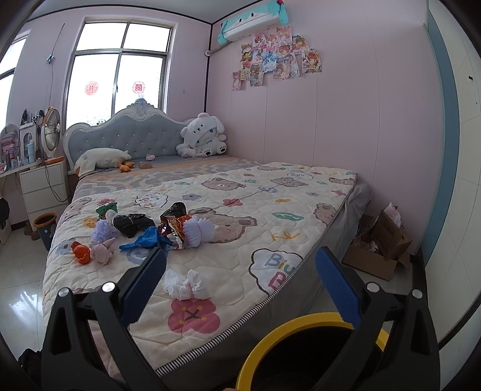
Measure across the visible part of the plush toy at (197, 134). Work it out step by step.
True size ~ 58.1 cm
Endpoints: (180, 135), (224, 134)
Size in the image = sqrt((224 - 180)**2 + (135 - 134)**2) = 44 px
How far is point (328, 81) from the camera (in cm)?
132.5
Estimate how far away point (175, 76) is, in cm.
213.7
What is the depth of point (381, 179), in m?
1.199
